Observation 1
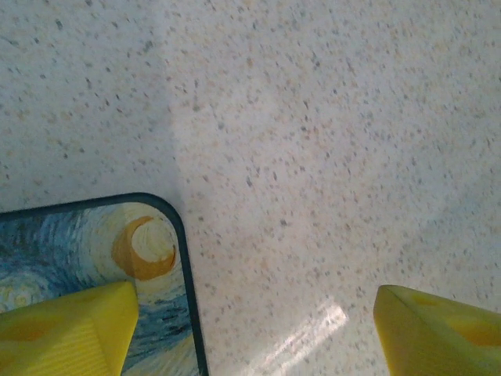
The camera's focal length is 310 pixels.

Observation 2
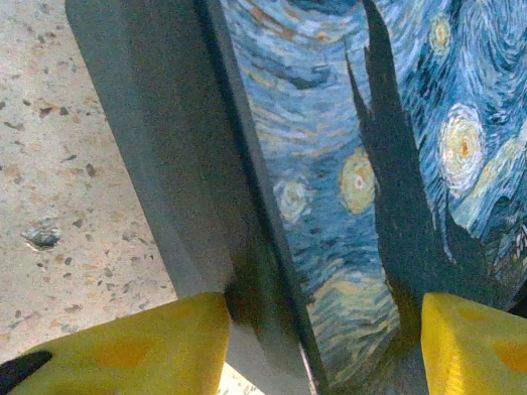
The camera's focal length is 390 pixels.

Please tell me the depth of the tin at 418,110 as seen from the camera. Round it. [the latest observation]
Approximately 8 cm.
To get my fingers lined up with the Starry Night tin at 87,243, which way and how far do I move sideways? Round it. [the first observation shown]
9 cm left, roughly.
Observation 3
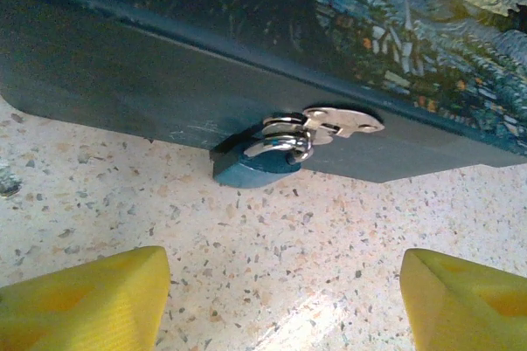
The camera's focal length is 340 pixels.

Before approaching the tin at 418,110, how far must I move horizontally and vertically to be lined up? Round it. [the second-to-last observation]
Move the gripper 2 cm right and 5 cm up.
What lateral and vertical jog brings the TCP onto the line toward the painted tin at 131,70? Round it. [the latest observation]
Adjust 3 cm left and 5 cm up.
